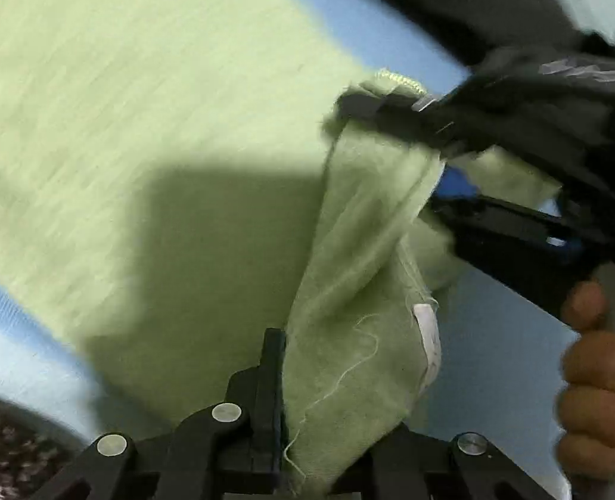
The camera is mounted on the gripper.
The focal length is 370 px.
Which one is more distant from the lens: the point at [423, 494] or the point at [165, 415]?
Comparing the point at [423, 494] with the point at [165, 415], the object at greater depth is the point at [165, 415].
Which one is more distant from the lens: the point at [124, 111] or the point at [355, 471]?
Comparing the point at [124, 111] with the point at [355, 471], the object at greater depth is the point at [124, 111].
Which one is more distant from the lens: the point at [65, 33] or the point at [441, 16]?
Comparing the point at [65, 33] with the point at [441, 16], the object at greater depth is the point at [441, 16].
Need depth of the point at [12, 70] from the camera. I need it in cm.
From the lens, the point at [12, 70] is about 13 cm away.
